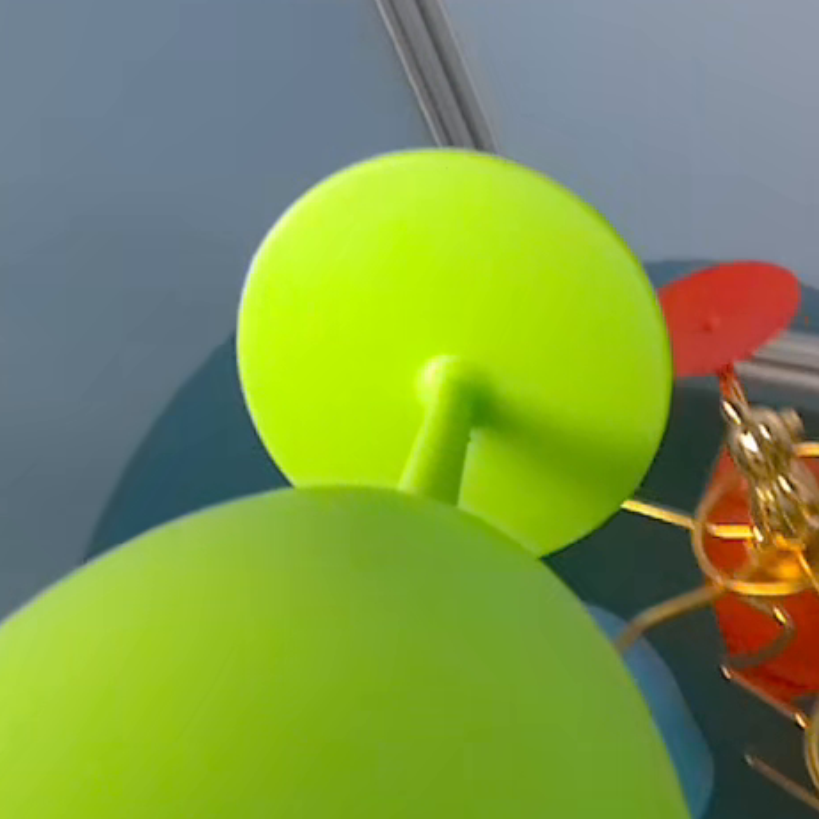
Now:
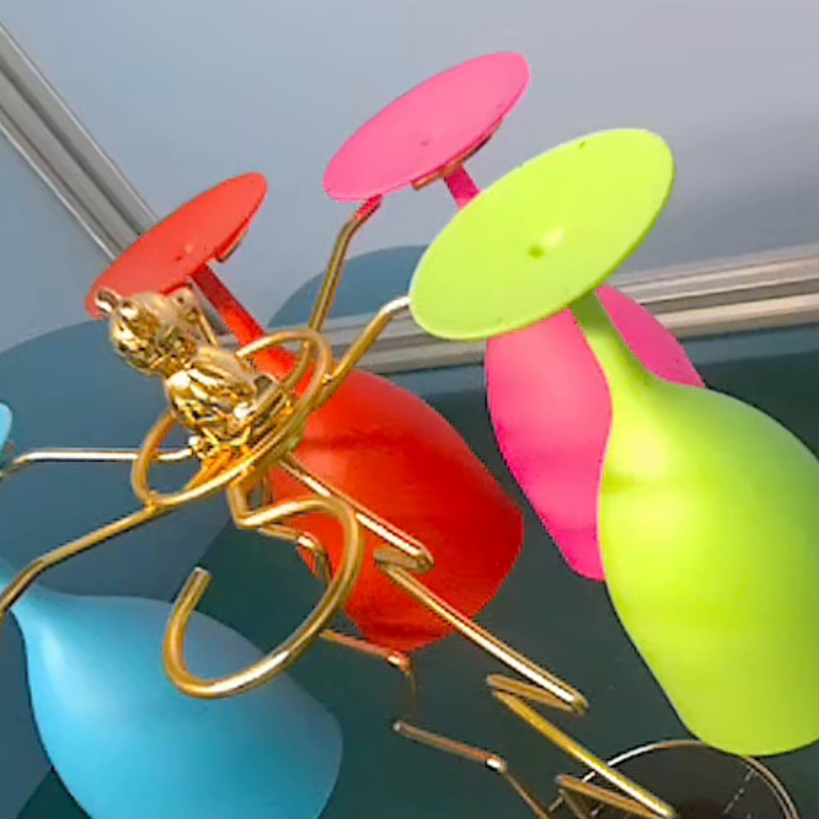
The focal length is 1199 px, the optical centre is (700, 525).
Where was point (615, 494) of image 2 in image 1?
out of view
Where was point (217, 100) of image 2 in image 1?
[613, 91]
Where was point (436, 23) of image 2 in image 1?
out of view
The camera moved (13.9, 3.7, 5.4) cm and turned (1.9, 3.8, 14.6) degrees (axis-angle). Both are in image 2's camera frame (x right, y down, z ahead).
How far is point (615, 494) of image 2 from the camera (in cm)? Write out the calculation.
Same point in image 1: out of view, so can't triangulate
Estimated depth ≈ 34.2 cm
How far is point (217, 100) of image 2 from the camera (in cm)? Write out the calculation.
Same point in image 1: (613, 91)
Lens distortion: small, but non-square pixels can throw off triangulation
Estimated depth ≈ 80.6 cm
